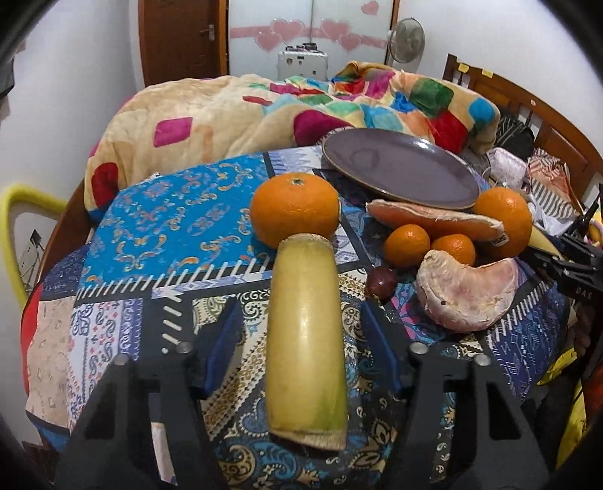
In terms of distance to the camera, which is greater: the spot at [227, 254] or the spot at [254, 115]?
spot at [254, 115]
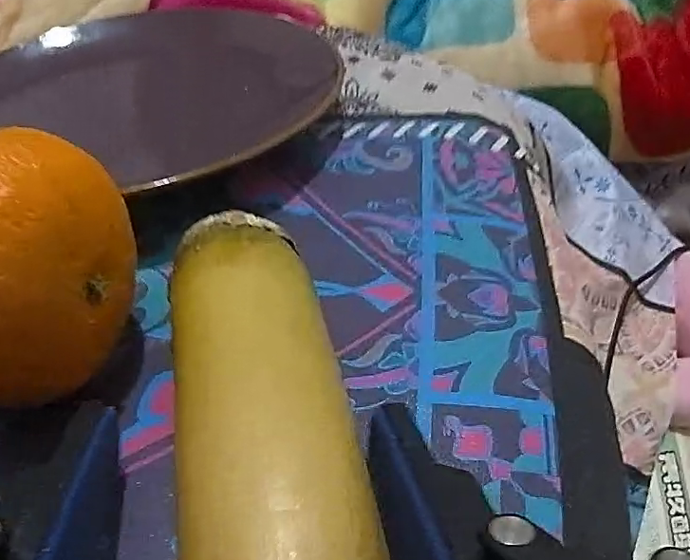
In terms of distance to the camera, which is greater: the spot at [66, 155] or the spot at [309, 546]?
spot at [66, 155]
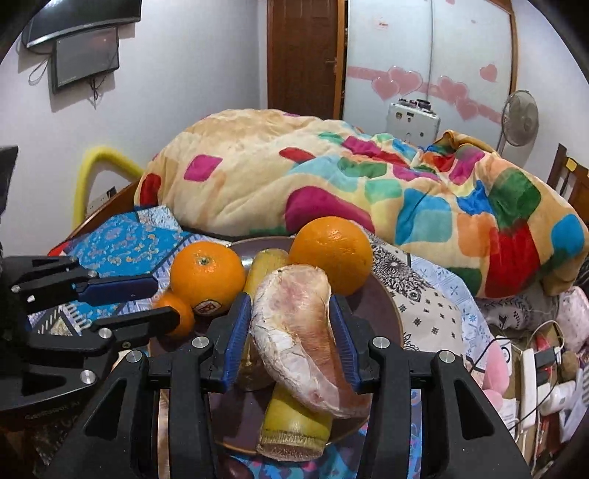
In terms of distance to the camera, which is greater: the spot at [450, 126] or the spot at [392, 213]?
spot at [450, 126]
